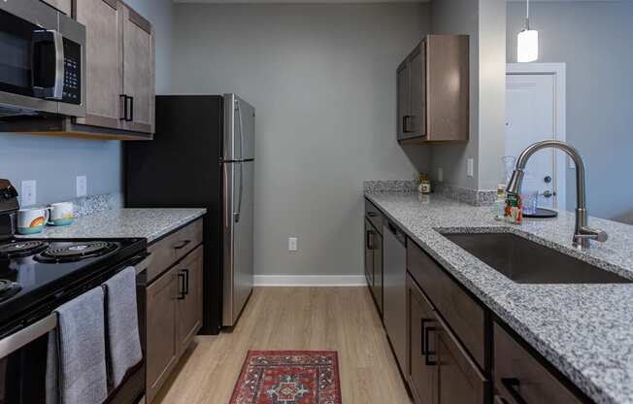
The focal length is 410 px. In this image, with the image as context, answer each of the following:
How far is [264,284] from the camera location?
12.6ft

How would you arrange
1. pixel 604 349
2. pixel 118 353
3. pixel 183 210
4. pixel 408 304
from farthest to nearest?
1. pixel 183 210
2. pixel 408 304
3. pixel 118 353
4. pixel 604 349

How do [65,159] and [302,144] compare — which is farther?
[302,144]

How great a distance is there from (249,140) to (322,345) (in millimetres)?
1669

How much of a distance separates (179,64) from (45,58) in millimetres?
2462

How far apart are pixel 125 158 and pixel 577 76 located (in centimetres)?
373

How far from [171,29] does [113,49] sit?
1.85 m

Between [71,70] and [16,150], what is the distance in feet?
1.83

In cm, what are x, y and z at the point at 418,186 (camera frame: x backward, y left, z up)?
(-373, -94, 14)

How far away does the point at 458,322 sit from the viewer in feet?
3.98

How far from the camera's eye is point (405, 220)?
2.05 metres

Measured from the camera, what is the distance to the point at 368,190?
3.83m

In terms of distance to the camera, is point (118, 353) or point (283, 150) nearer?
point (118, 353)

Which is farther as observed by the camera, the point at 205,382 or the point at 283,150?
the point at 283,150

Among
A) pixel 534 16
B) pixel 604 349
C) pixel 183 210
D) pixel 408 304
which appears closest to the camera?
pixel 604 349

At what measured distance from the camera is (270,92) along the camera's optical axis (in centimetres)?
379

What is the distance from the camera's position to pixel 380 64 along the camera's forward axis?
12.4ft

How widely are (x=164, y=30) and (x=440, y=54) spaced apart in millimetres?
2335

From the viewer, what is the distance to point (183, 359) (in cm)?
245

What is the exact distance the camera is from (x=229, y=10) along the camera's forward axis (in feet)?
12.3

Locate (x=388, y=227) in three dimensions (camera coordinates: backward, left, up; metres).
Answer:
(-2.51, -0.44, -0.16)

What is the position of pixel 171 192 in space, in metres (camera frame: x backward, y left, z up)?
(-2.75, 0.98, 0.06)

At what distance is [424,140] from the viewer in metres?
2.87
